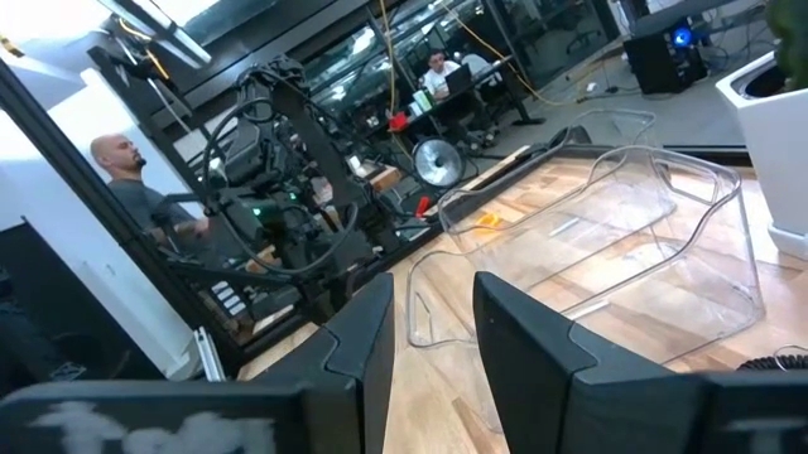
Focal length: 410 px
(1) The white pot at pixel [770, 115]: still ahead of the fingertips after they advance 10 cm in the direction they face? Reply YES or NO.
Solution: YES
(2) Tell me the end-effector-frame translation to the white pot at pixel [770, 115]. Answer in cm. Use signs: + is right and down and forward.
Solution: (22.0, -3.0, 16.7)
